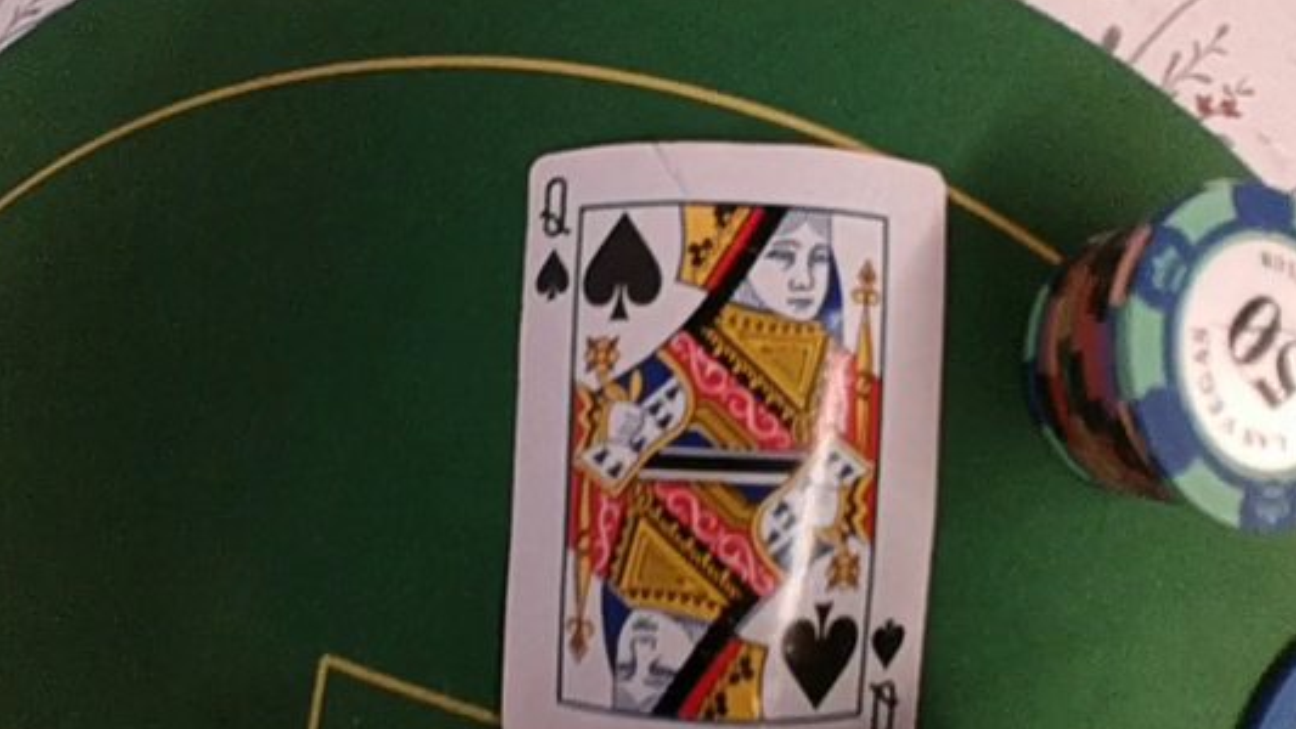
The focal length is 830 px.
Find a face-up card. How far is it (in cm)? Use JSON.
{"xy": [723, 504], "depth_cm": 10.4}
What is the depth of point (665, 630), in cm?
10.4
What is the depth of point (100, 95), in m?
0.122
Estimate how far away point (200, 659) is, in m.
0.116
